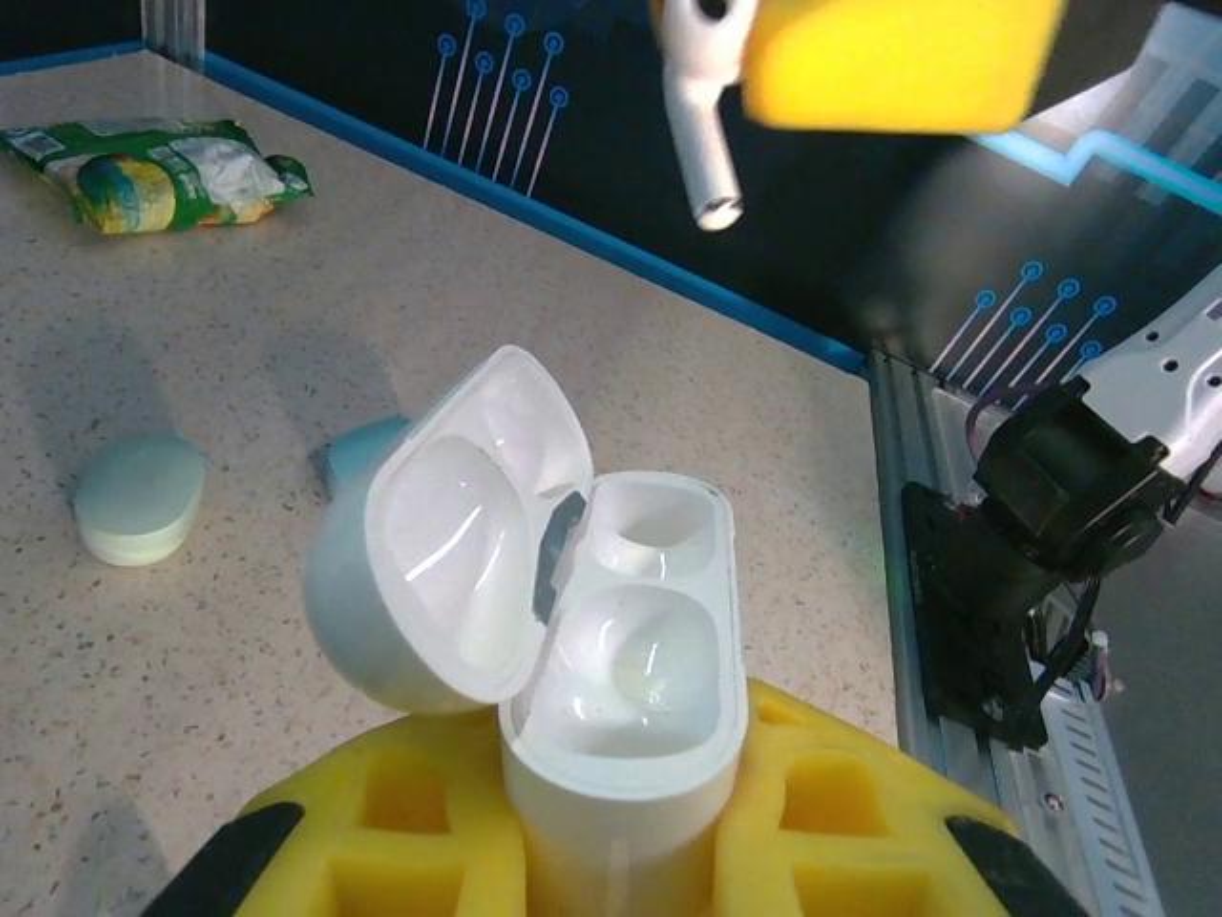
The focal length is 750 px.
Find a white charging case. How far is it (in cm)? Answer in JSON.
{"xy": [482, 574], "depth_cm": 7.1}
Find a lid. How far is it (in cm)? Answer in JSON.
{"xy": [422, 564], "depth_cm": 6.5}
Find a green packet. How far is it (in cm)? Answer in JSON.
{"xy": [146, 172], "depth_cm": 45.4}
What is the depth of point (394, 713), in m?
0.29
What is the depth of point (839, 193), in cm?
64.9
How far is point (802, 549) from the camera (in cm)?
45.8
